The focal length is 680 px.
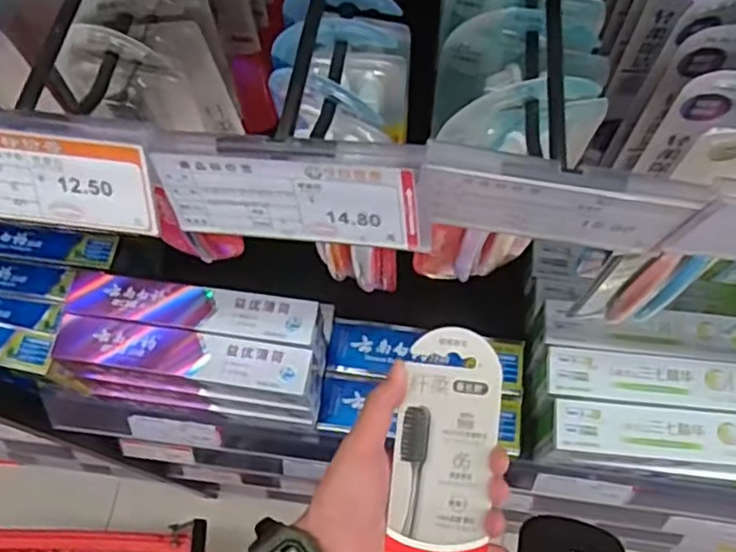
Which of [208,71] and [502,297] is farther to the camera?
[502,297]

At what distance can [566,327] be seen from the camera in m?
0.605

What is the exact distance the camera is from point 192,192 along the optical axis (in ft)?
0.839

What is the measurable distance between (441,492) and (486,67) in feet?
0.823

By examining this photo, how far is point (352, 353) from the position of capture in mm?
671

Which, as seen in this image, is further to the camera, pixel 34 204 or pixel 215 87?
pixel 215 87

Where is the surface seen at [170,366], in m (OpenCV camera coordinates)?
(-0.161, 0.074, 0.561)

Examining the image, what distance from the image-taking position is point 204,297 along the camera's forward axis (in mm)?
585

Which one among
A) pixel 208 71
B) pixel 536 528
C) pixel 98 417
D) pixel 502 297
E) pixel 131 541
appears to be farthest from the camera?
pixel 131 541

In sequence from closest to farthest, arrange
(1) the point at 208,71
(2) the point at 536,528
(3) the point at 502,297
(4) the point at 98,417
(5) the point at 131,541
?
1. (1) the point at 208,71
2. (2) the point at 536,528
3. (4) the point at 98,417
4. (3) the point at 502,297
5. (5) the point at 131,541

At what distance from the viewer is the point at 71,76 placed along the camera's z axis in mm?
325

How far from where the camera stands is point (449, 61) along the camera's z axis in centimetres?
33.2

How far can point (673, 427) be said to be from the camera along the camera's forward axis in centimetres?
56.2

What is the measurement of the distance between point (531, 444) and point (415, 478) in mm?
275

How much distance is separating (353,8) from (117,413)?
20.29 inches

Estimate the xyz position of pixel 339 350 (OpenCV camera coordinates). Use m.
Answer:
(-0.028, 0.074, 0.673)

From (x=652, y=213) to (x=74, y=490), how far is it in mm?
1933

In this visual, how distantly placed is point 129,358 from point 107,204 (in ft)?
1.109

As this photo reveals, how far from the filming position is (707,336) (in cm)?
59.8

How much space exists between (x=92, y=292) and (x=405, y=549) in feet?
1.130

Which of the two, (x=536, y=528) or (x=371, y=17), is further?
(x=536, y=528)

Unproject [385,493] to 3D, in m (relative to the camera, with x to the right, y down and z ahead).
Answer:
(0.011, 0.133, 0.414)

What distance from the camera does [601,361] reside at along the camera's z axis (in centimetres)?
59.1
